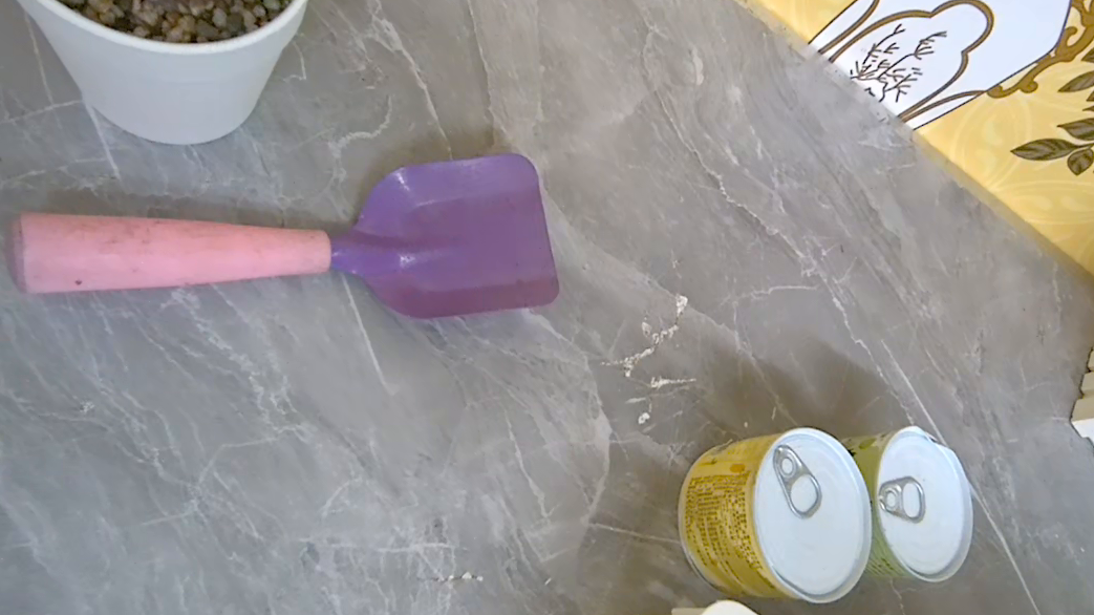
The estimated distance from the yellow can at (774, 495) to the green-labelled white-lidded can at (921, 491) is 10 centimetres.
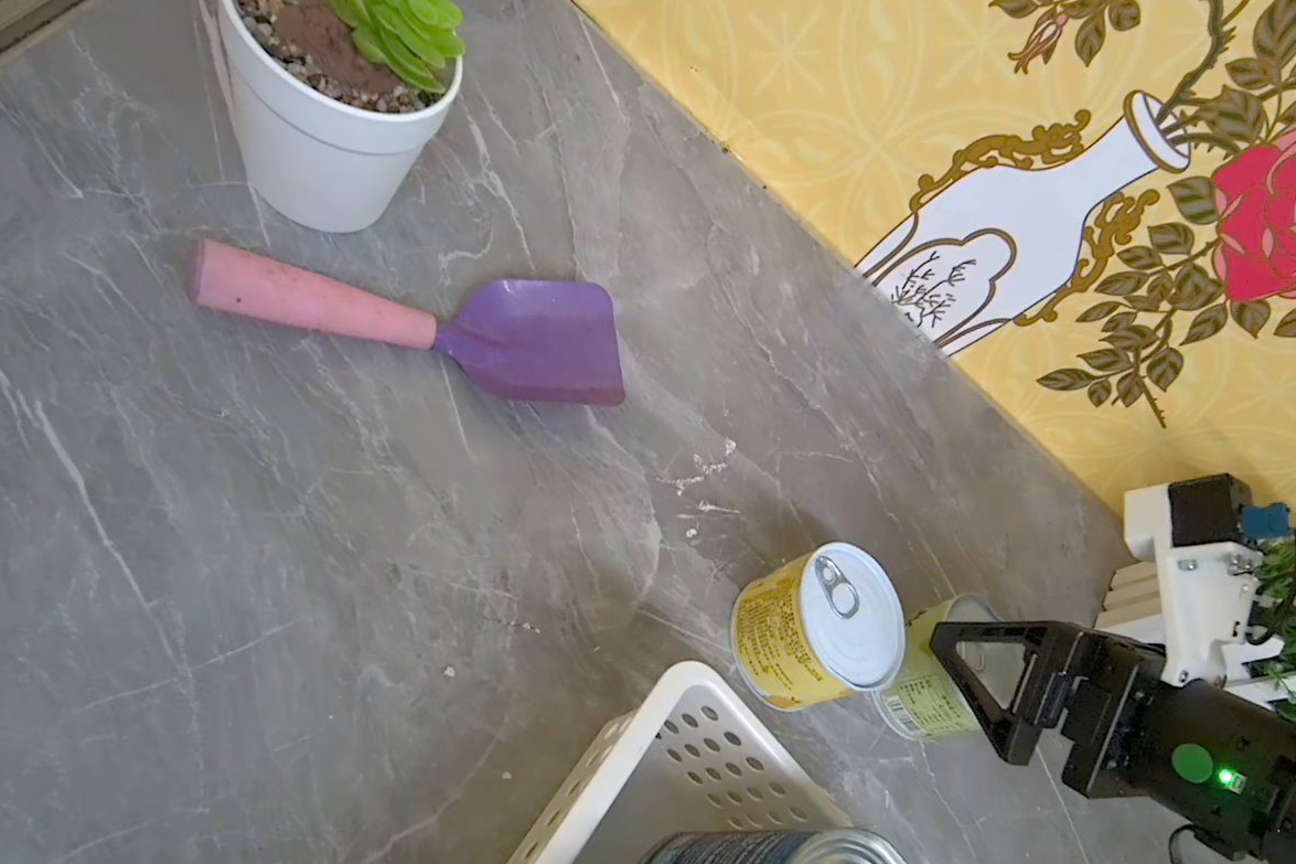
The estimated distance from the basket at (679, 767) to the yellow can at (818, 616) is 10 centimetres.
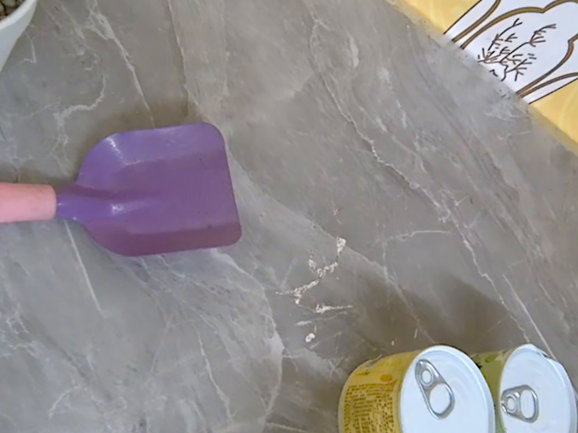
The estimated distance from the yellow can at (417, 402) to the purple scoop at (149, 196) is 19 centimetres.
